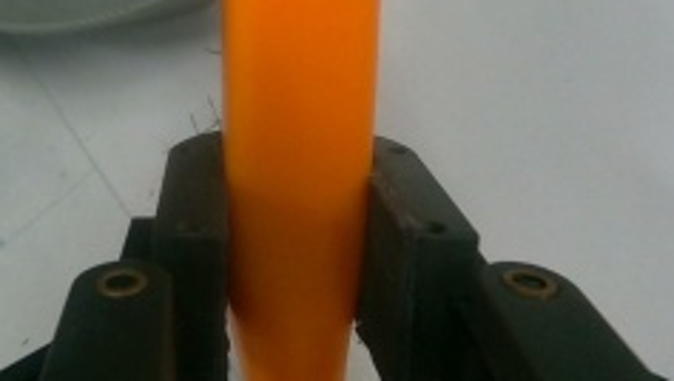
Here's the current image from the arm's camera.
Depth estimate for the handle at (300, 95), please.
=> That's 8.5 centimeters.
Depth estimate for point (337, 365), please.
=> That's 9.8 centimeters.
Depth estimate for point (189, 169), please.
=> That's 9.3 centimeters.
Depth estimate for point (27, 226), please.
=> That's 20.0 centimeters.
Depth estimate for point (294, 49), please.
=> That's 8.3 centimeters.
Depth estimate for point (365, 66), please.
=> That's 8.7 centimeters.
